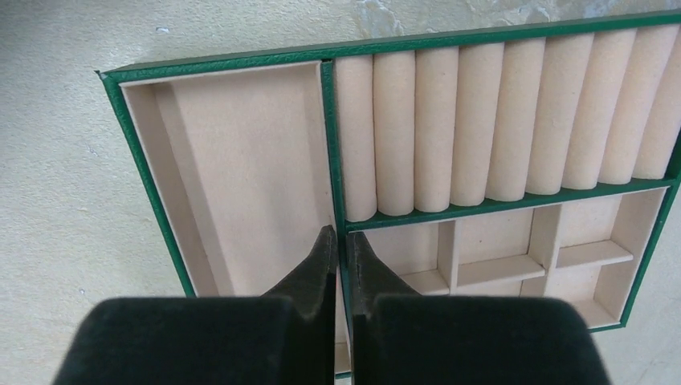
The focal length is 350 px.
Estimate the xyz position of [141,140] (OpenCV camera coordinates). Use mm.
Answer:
(-69, -19, 117)

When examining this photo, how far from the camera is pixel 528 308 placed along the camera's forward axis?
0.03 m

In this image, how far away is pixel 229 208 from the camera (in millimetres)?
148

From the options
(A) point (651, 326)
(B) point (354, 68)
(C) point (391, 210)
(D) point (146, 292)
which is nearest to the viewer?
(B) point (354, 68)

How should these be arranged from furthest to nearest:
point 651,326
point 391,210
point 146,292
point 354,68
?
point 651,326 → point 146,292 → point 391,210 → point 354,68

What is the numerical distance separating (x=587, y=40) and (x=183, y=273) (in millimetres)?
173

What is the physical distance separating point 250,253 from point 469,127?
0.11 metres

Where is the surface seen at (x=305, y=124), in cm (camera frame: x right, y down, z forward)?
(-1.6, -2.9, 13.6)

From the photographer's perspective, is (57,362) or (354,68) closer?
(354,68)

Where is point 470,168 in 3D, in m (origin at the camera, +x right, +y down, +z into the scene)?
(0.047, -0.011, 0.131)

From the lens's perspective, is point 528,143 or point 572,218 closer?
point 528,143

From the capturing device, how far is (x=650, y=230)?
6.17 inches

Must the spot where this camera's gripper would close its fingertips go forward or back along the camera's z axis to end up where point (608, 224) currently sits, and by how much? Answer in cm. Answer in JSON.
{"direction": "forward", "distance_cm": 2.2}

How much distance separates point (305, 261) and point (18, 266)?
141mm

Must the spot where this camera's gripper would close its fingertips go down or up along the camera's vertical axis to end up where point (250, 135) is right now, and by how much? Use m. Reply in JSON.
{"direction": "up", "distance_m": 0.039}

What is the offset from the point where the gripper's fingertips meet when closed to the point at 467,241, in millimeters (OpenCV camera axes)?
(60, 5, 18)

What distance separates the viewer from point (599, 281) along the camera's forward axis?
186mm

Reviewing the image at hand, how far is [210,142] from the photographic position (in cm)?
13.4

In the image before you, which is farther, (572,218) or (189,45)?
(572,218)

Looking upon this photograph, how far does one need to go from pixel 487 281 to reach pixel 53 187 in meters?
0.19

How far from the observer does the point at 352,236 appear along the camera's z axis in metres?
0.13

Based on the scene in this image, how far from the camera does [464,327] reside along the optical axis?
0.03m

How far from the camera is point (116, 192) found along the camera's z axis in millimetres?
142

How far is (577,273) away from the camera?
18.2 centimetres

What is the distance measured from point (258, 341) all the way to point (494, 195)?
5.05 inches

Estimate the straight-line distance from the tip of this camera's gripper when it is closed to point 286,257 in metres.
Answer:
0.03

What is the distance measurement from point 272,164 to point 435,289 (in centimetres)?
9.5
